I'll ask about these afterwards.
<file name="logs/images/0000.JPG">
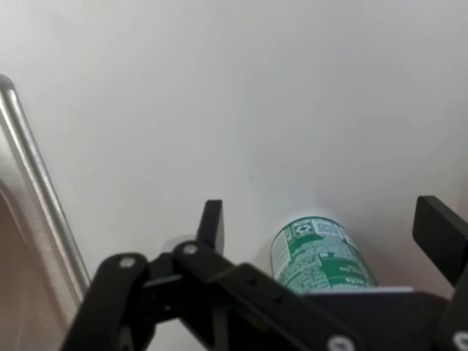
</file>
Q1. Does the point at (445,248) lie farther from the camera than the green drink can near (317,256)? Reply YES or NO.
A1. NO

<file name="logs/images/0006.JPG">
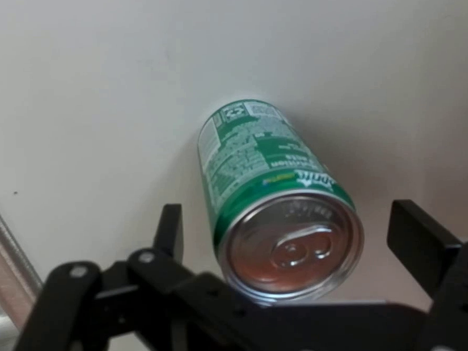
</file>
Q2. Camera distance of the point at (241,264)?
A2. 150 mm

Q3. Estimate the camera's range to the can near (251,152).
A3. 164 mm

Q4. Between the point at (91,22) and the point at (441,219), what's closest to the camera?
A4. the point at (91,22)

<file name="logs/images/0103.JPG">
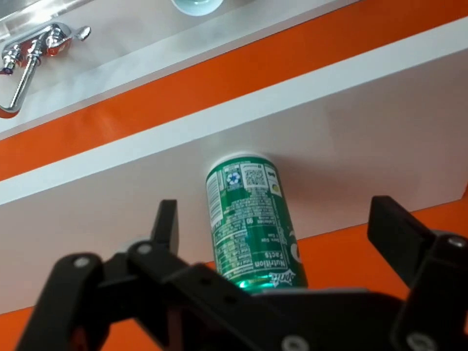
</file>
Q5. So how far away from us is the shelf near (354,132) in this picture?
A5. 263 mm

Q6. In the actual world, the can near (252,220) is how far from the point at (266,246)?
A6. 20 mm

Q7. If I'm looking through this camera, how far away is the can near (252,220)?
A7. 230 mm

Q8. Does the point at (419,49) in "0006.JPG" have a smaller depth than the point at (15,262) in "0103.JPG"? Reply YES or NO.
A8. YES

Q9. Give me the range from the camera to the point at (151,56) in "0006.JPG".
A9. 201 mm

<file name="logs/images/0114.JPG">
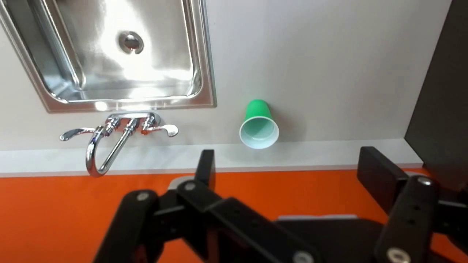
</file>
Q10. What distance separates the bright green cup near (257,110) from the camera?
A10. 649 mm

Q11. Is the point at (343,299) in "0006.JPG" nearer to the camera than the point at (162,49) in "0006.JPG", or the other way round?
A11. the point at (162,49) in "0006.JPG"

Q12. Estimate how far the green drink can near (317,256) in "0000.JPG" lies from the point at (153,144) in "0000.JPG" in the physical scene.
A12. 122 mm

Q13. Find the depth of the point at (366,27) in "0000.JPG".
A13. 205 mm

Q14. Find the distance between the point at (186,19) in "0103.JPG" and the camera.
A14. 698 mm

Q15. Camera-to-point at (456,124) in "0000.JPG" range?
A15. 219 mm

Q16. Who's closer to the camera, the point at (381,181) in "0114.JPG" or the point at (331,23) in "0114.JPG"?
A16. the point at (381,181) in "0114.JPG"

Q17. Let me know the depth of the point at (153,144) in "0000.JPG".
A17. 230 mm

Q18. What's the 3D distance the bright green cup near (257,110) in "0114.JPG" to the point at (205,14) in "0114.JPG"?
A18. 248 mm

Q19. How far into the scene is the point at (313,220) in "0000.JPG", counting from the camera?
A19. 235 mm

